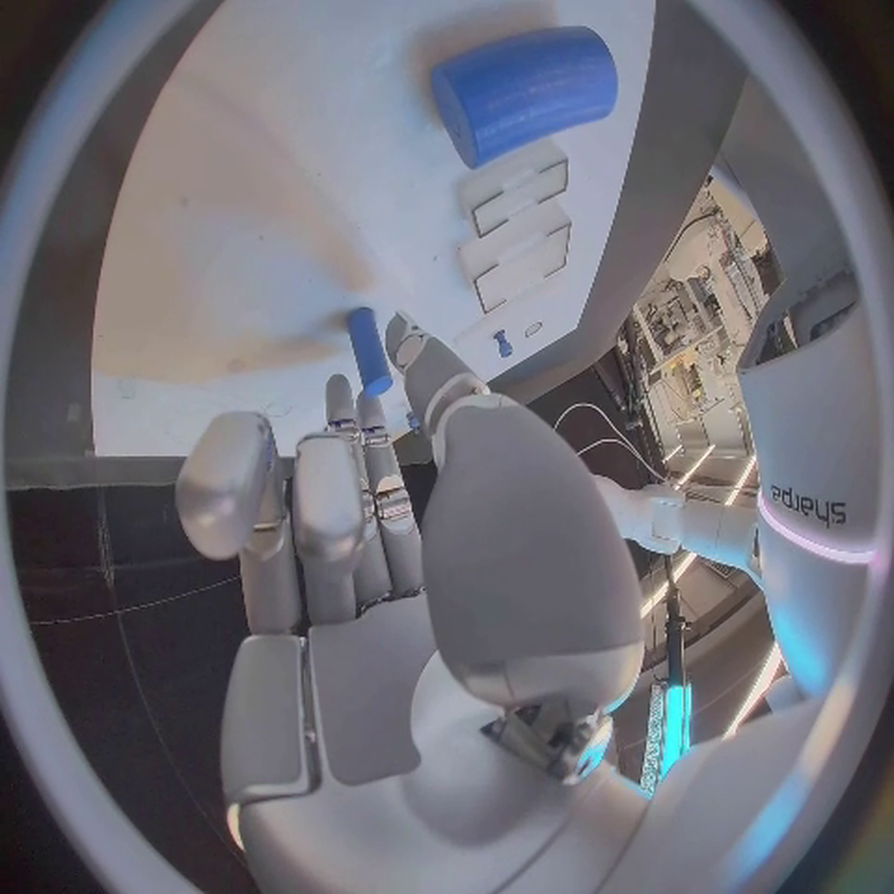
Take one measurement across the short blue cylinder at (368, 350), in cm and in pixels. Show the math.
Actual size ≈ 4.5 cm
Edges: (358, 310), (380, 393)
Apparent size = √((380 − 358)² + (393 − 310)²) = 86 px
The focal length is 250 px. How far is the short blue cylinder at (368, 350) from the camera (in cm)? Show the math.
Depth = focal length × actual size / apparent size = 250 × 4.5 / 86 = 13.1 cm
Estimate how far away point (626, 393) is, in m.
0.649
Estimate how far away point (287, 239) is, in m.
0.085
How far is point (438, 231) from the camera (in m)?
0.119
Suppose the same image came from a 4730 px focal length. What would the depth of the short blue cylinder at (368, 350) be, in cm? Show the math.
Depth = focal length × actual size / apparent size = 4730 × 4.5 / 86 = 247.5 cm
